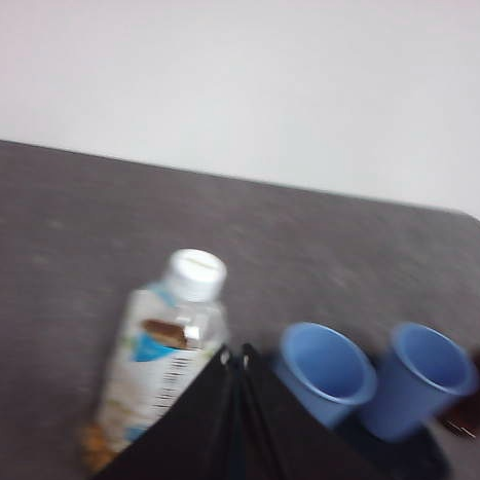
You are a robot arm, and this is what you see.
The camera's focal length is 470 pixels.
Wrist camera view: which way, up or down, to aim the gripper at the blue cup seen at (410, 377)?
down
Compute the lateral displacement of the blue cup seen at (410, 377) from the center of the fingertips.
16.2cm to the right
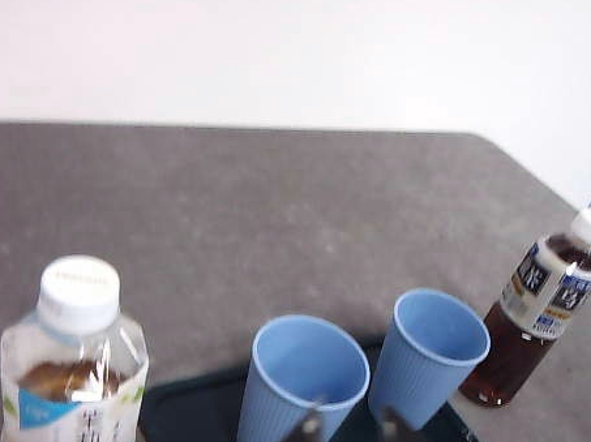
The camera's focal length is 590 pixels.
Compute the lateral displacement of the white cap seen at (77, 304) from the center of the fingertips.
11.3cm to the left
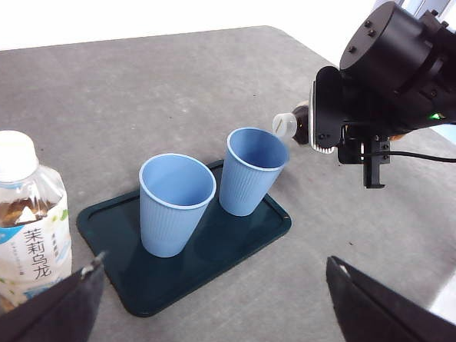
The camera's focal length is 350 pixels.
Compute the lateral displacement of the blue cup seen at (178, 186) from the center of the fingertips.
4.7cm to the left
